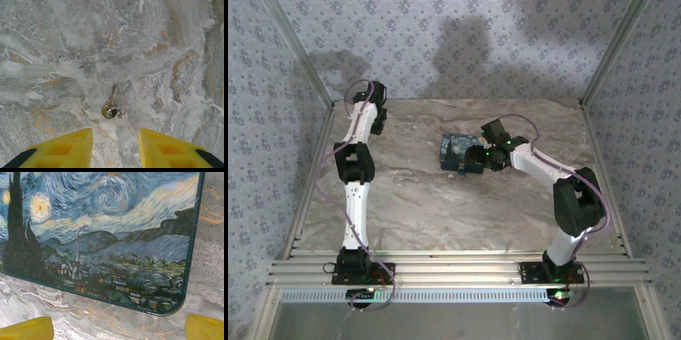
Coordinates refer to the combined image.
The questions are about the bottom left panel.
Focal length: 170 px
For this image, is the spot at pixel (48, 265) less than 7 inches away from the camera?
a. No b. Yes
b.
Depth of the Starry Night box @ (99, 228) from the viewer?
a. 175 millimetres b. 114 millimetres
b.
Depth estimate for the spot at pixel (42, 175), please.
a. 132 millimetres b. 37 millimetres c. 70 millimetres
a.
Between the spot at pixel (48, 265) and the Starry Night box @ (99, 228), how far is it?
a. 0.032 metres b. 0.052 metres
b.
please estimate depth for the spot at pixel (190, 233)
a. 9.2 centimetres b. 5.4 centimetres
a.
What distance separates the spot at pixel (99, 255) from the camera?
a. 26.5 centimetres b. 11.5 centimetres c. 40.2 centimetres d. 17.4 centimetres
b.
